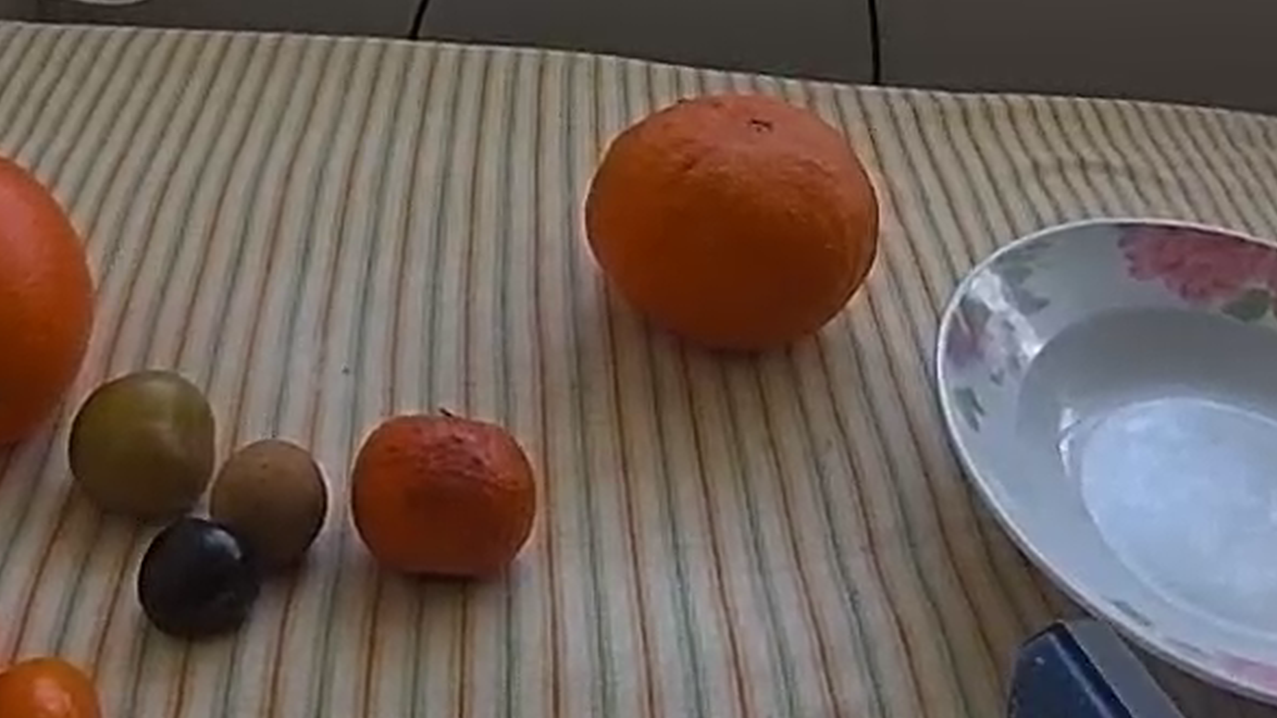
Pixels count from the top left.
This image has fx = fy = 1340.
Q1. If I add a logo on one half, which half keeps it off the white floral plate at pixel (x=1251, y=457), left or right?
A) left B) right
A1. A

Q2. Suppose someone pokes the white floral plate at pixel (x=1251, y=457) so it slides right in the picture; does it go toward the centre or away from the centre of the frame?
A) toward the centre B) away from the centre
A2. B

